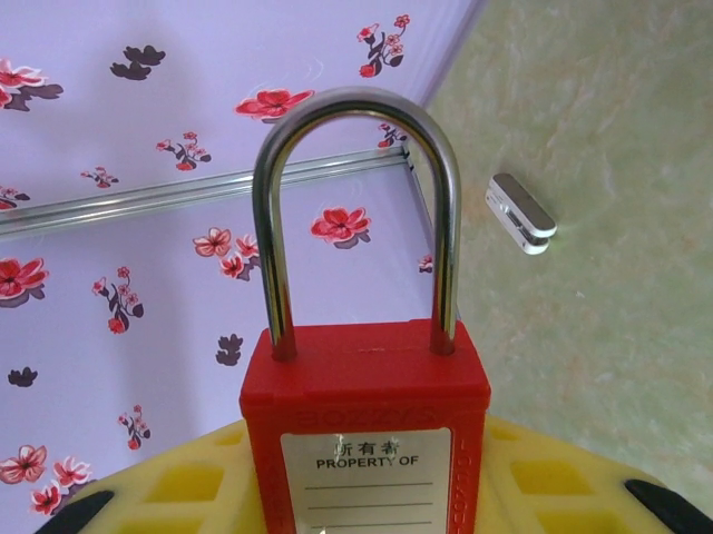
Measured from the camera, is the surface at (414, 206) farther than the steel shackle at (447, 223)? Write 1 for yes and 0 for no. 1
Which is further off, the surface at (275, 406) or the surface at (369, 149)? the surface at (369, 149)
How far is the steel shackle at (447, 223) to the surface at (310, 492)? roughly 2.0 in
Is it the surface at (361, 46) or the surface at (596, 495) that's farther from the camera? the surface at (361, 46)
